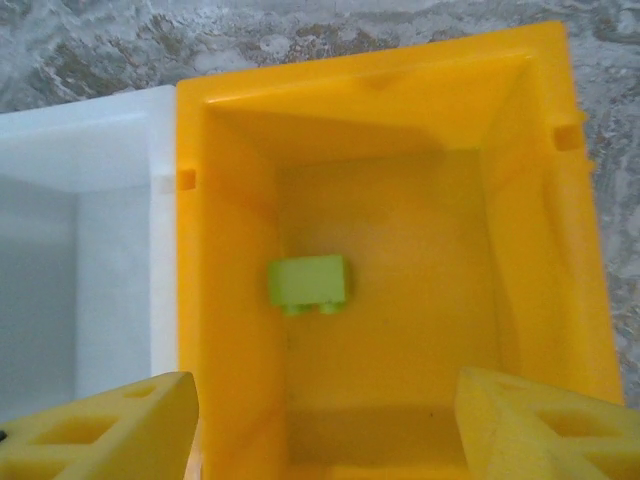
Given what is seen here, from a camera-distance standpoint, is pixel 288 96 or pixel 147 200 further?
pixel 147 200

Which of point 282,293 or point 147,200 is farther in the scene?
point 147,200

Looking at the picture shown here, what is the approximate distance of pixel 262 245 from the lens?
6.69 inches

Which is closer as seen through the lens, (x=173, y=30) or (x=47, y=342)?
(x=47, y=342)

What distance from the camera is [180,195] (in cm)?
12.4

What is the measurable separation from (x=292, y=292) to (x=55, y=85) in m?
0.208

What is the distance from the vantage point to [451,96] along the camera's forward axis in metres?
0.129

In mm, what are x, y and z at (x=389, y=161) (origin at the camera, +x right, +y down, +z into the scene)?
(33, -38, 188)

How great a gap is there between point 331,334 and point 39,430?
0.432ft

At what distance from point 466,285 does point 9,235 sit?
0.703ft

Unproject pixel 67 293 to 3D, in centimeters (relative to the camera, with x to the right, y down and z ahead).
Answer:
(-13.9, 2.9, 21.2)

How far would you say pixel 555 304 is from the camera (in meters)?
0.109

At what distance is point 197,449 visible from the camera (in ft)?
0.374

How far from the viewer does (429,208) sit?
182mm

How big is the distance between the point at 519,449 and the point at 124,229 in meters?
0.211

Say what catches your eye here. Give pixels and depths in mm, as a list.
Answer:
- orange-yellow bin [371, 72]: 118 mm
- white bin [100, 125]: 137 mm

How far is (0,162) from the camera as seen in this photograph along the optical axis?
0.163m

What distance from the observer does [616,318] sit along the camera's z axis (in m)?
0.167
